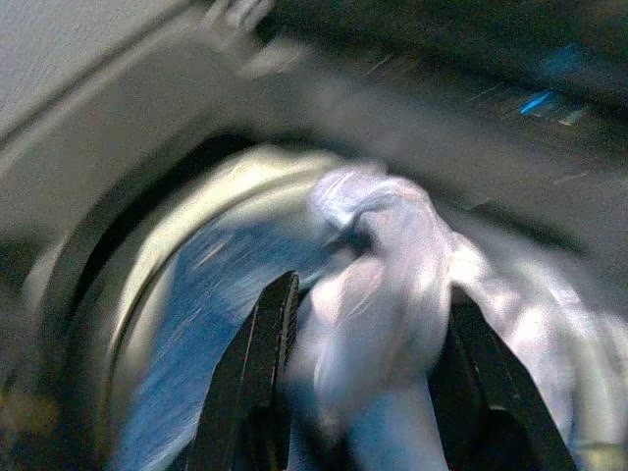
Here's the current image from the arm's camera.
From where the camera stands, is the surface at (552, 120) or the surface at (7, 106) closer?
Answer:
surface at (552, 120)
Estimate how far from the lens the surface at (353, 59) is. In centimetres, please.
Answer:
26.1
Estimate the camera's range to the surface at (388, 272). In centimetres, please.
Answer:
8.3
